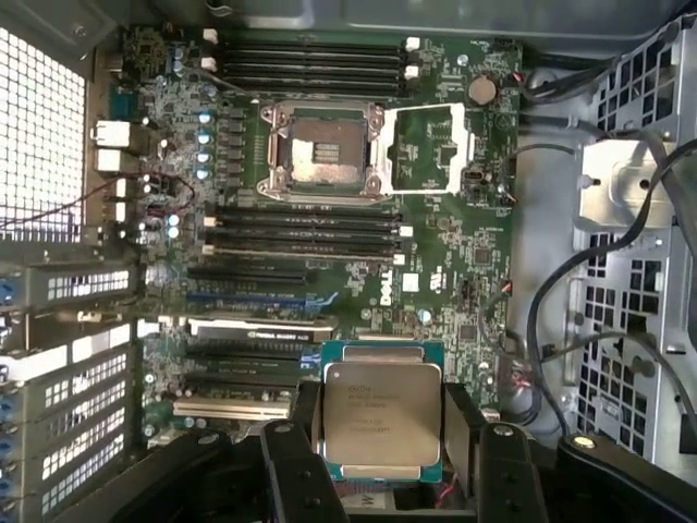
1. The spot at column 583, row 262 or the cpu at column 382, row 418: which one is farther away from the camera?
The spot at column 583, row 262.
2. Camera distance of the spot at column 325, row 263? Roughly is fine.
33cm.
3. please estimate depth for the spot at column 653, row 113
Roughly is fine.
27cm.
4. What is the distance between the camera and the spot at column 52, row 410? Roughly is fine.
25cm.
